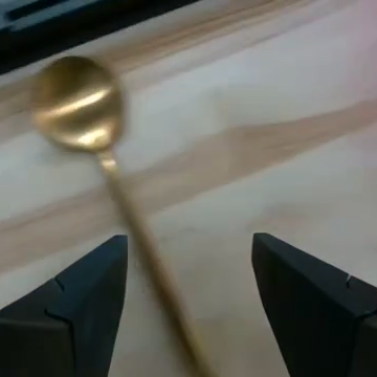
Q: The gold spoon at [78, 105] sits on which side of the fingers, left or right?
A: Left.
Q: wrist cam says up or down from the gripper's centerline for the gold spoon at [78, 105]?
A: Up.
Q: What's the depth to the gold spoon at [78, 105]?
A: About 14 cm.
